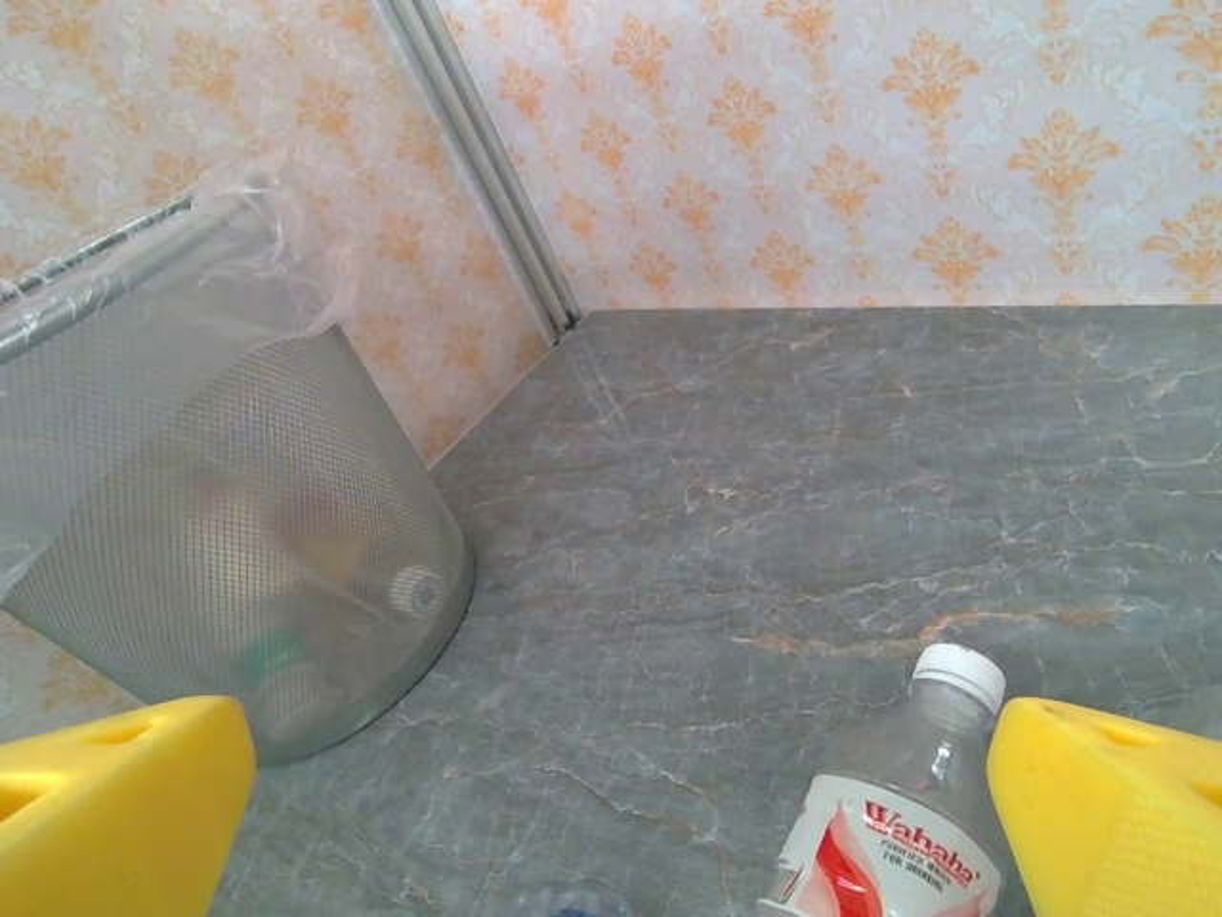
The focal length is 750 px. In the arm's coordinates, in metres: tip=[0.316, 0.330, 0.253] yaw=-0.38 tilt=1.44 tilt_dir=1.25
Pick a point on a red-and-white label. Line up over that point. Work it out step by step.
Red-and-white label: at (867, 851)
Going straight down, the gripper lands: below the picture
Offset right in the picture ~ 0.012 m
Offset up in the picture ~ 0.063 m
Picture right, in the arm's axes = (cos(yaw), sin(yaw)) = (cos(-0.38), sin(-0.38)) = (0.929, -0.371)
Picture up, in the arm's axes = (-sin(yaw), cos(yaw)) = (0.371, 0.929)
Move = offset right * picture right + offset up * picture up = 0.012 * (0.929, -0.371) + 0.063 * (0.371, 0.929) = (0.035, 0.054) m
Target = tip + move = (0.316, 0.330) + (0.035, 0.054) = (0.351, 0.384) m
Distance to move = sqrt(0.035**2 + 0.054**2) = 0.064 m
Lined up before moving (within 0.02 m)? 0.064 >= 0.02, so no
